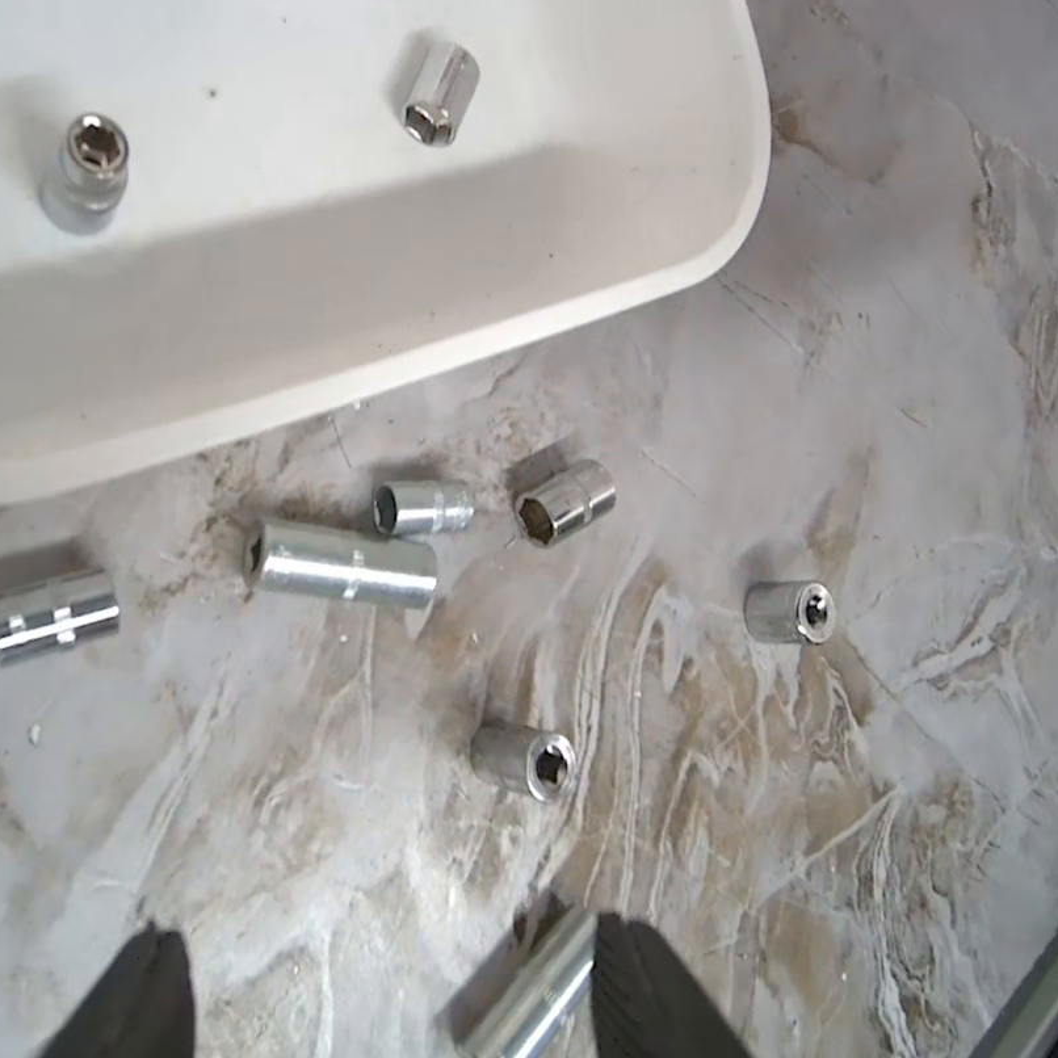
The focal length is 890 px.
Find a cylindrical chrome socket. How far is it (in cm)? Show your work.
Pixel: (320, 561)
Edge pixels: (249, 552), (438, 576)
Apparent span = √((438 − 249)² + (576 − 552)²) = 191 px
Real span ≈ 4.9 cm
Depth = focal length × real span / apparent span = 890 × 4.9 / 191 = 22.8 cm
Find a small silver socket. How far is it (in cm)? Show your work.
Pixel: (416, 507)
Edge pixels: (373, 508), (475, 508)
Apparent span = 475 − 373 = 102 px
Real span ≈ 2.8 cm
Depth = focal length × real span / apparent span = 890 × 2.8 / 102 = 24.4 cm
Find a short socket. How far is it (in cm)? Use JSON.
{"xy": [452, 74], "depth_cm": 24.3}
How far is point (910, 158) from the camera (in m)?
0.375
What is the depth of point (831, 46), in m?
0.358
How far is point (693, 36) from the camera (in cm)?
23.7
